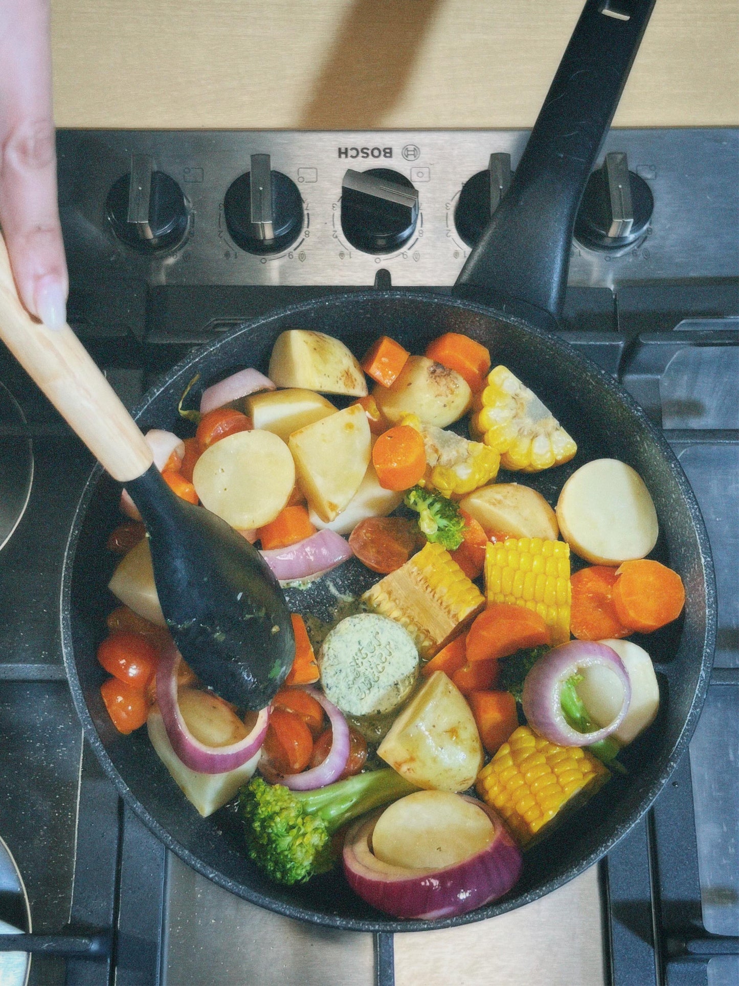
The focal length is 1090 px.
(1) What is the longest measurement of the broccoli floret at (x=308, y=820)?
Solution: 7.1 centimetres
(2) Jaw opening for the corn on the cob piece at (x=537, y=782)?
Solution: 4.3 centimetres
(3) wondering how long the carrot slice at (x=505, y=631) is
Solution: 3.3 centimetres
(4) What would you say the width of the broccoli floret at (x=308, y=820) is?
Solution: 3.9 centimetres
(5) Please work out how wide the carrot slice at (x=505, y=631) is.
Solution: 2.2 centimetres
